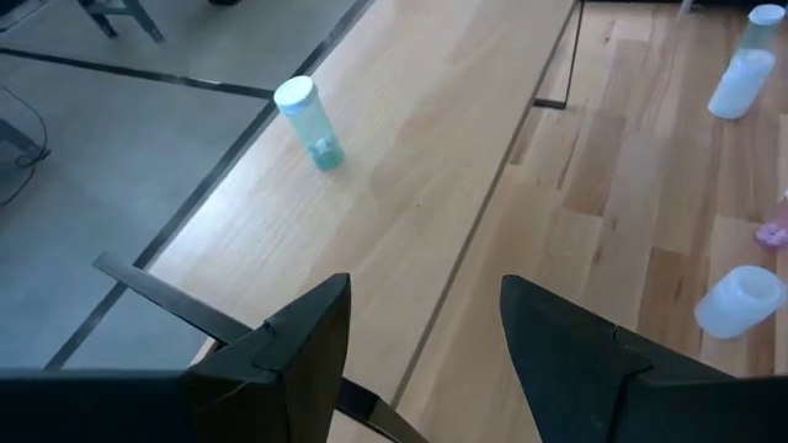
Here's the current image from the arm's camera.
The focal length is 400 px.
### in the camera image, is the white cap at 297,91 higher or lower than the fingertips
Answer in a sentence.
The white cap at 297,91 is higher in the camera image.

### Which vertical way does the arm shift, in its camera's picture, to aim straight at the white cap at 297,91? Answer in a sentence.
Per the wrist feed, pointing the jaws at the white cap at 297,91 needs a move up.

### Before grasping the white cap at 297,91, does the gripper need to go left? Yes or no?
Yes.

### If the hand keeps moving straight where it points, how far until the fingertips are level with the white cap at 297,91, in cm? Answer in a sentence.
Measured along the approach axis, the fingertips are short of the white cap at 297,91 by 15.9 cm.

